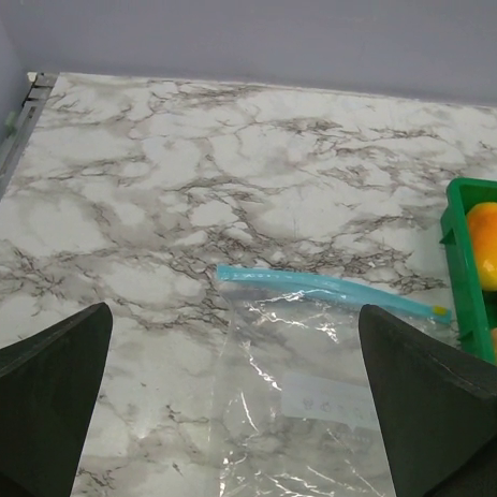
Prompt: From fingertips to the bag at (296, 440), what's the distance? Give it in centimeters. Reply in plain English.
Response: The Euclidean distance from the gripper fingertips to the bag is 29.6 cm.

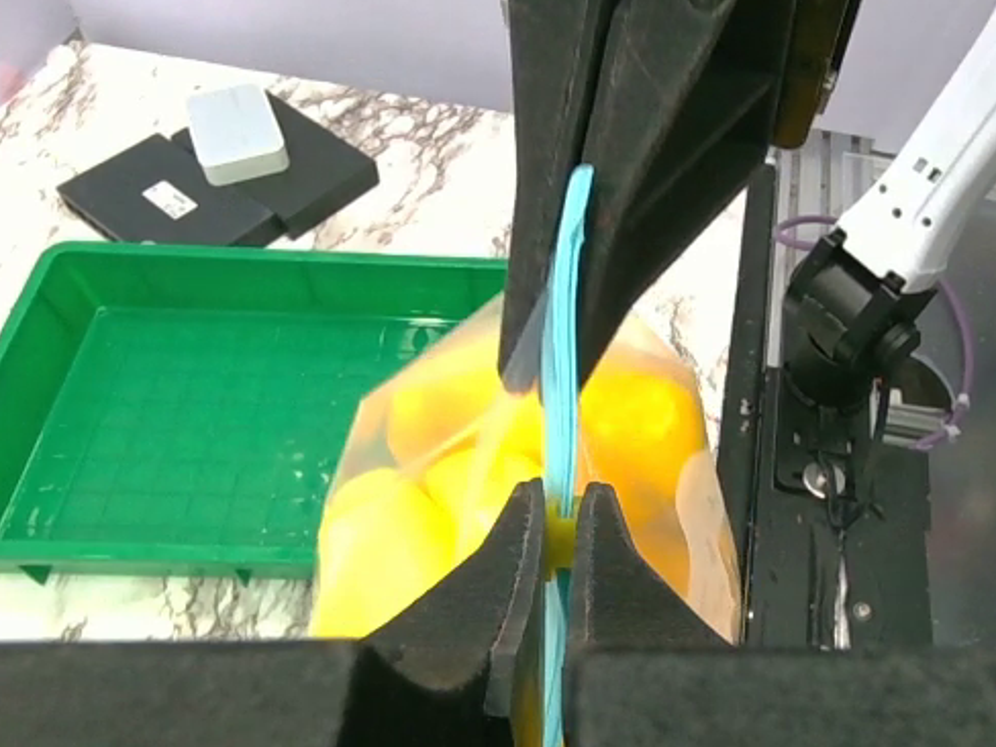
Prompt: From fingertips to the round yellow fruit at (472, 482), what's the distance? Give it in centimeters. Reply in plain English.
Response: The Euclidean distance from the gripper fingertips to the round yellow fruit at (472, 482) is 3.9 cm.

